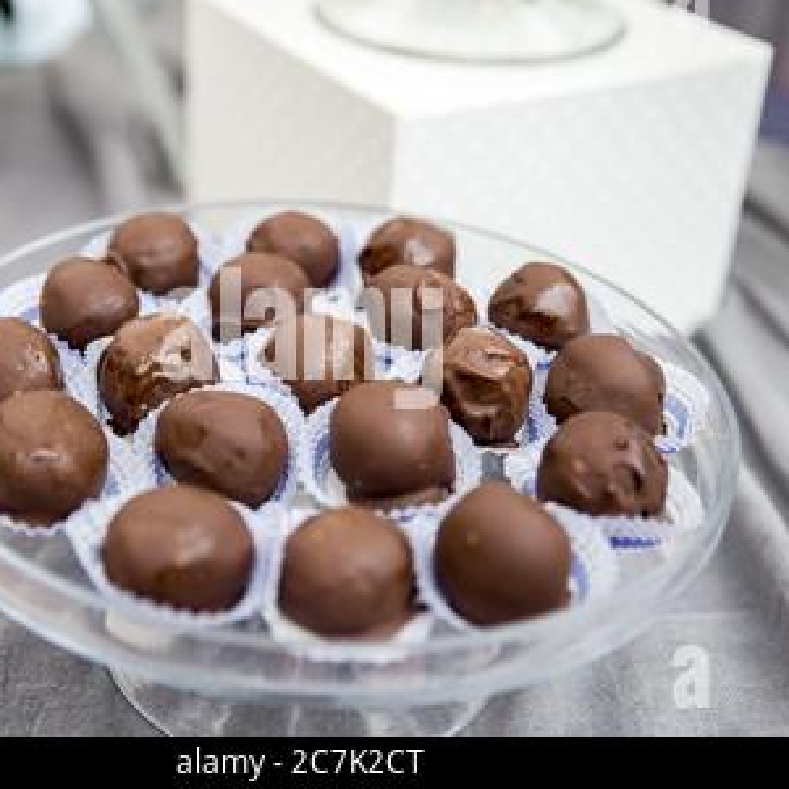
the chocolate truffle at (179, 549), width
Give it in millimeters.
about 39 millimetres
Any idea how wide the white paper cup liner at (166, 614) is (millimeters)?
about 52 millimetres
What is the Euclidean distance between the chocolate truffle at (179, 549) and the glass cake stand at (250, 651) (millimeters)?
about 33 millimetres
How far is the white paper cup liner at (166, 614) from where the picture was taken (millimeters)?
about 510 millimetres
